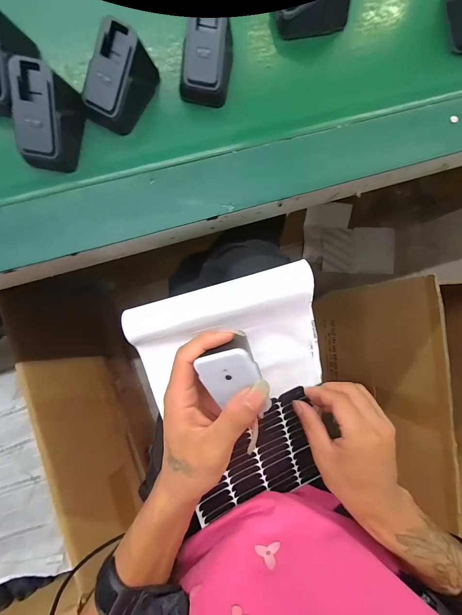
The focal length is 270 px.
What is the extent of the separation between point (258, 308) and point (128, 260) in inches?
18.56

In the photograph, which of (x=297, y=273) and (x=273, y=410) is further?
(x=273, y=410)

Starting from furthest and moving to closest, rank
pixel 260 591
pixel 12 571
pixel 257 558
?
pixel 12 571
pixel 257 558
pixel 260 591

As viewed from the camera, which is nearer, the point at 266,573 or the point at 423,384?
the point at 266,573

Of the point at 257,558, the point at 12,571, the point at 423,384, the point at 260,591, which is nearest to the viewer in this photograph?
the point at 260,591

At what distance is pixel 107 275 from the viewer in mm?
620

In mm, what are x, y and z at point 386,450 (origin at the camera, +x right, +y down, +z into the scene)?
(138, 127, 243)

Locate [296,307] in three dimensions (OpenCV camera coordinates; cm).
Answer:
(6.1, 0.0, 25.5)

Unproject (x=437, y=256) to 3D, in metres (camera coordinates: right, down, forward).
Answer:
(0.776, -0.191, 1.036)

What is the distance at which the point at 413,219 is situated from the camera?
3.258ft

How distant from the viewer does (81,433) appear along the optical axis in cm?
57.4

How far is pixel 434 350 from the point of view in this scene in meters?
0.451

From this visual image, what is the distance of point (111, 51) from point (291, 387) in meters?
0.344

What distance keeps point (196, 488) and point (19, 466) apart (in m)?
0.550

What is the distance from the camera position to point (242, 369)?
0.669ft

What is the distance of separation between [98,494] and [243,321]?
0.557 metres

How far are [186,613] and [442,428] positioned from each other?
44.4cm

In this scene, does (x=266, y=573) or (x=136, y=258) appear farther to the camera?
(x=136, y=258)

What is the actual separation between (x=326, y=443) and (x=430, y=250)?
3.478 feet

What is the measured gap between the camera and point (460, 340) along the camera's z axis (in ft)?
2.416

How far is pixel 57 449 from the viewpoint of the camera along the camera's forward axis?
0.521 metres

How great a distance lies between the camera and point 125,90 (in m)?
0.219

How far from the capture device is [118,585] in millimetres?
230
